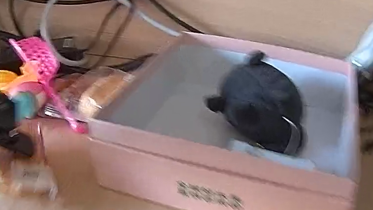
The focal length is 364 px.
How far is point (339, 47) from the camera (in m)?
0.400
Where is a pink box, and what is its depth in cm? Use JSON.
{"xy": [219, 186], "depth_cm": 24.8}
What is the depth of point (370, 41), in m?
0.362
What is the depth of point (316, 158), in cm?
32.9
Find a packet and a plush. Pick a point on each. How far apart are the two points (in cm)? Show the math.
Packet: at (21, 177), depth ≈ 25.1 cm
Plush: at (258, 102), depth ≈ 30.6 cm
Gap across the image ≈ 19.6 cm
Depth gap = 30.6 - 25.1 = 5.5 cm
Distance = √(gap across the image² + depth gap²) = √(19.6² + 5.5²) = 20.4 cm
